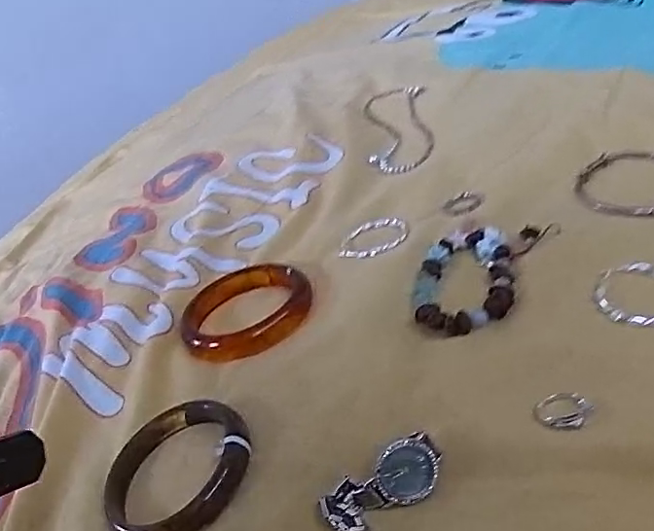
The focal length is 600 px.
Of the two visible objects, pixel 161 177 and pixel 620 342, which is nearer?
pixel 620 342

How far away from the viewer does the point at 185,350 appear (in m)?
0.324

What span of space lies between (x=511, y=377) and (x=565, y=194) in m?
0.146

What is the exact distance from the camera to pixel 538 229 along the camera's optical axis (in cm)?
29.9

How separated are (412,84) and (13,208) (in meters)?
1.250

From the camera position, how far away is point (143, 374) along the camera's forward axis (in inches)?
12.50

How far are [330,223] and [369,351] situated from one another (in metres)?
0.137

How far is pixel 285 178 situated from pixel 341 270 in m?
0.154

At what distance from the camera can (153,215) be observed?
0.517 metres

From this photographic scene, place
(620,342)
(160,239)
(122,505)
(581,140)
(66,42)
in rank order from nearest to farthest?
(620,342) → (122,505) → (581,140) → (160,239) → (66,42)

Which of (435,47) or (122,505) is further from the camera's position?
(435,47)

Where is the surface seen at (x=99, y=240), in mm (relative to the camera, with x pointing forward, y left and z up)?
(532, 211, 34)

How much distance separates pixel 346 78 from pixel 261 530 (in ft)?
1.733

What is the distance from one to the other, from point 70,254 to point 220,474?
39.6 centimetres

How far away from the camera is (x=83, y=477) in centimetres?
27.2

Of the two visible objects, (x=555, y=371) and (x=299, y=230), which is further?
(x=299, y=230)

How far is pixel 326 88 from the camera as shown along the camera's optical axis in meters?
0.626

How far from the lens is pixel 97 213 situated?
61.9cm

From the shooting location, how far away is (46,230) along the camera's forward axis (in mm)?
686

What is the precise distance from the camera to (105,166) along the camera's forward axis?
2.624ft

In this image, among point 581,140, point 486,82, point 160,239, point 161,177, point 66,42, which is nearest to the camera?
point 581,140

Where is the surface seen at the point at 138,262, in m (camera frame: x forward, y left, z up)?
(0.438, 0.142, 0.009)

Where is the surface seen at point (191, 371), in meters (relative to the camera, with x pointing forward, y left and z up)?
(0.307, 0.072, -0.051)
